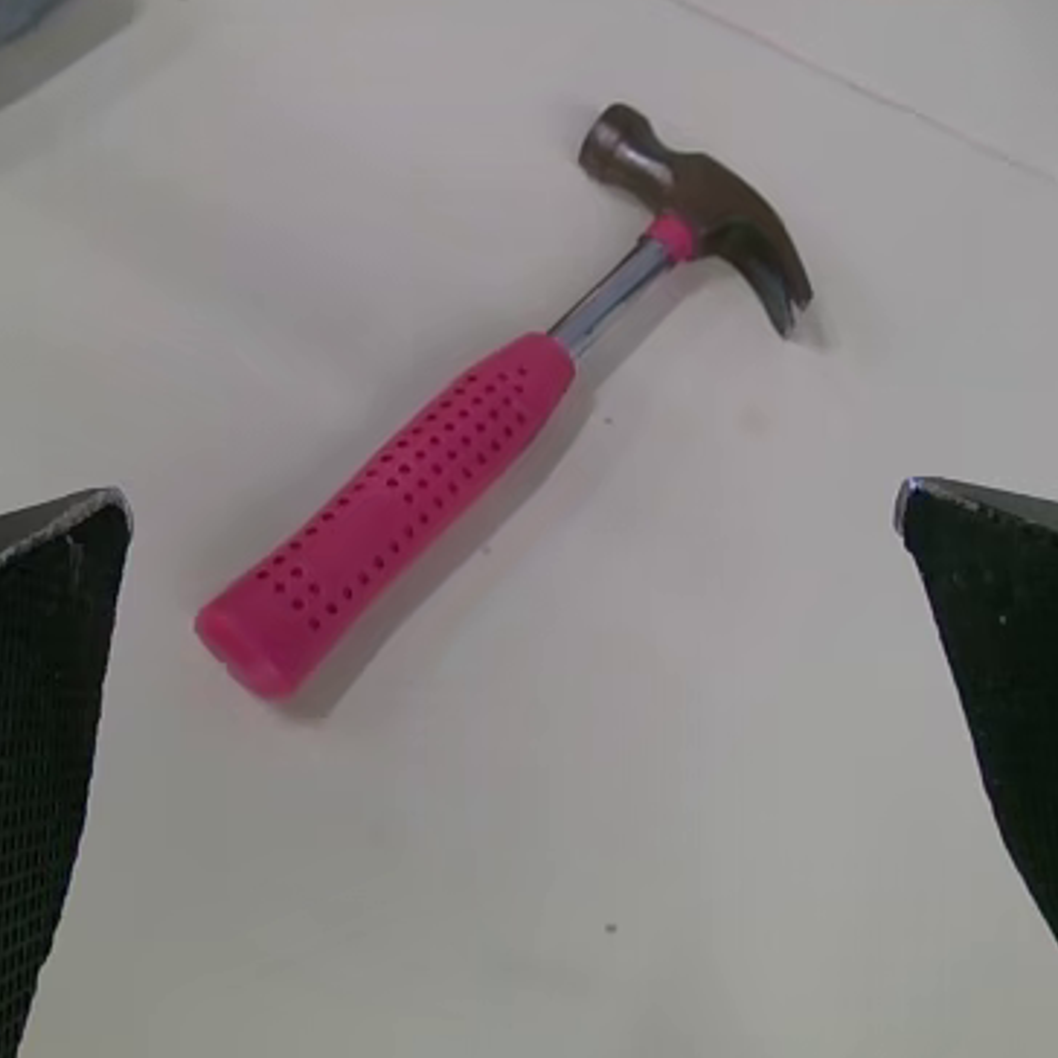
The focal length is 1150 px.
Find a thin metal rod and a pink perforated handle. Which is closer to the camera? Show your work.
Thin metal rod: at (649, 263), depth ≈ 27.8 cm
Pink perforated handle: at (286, 611), depth ≈ 21.4 cm
Compare the depths: 21.4 < 27.8
Answer: pink perforated handle
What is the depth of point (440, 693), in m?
0.220
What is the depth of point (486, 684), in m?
0.222
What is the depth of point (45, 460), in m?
0.240
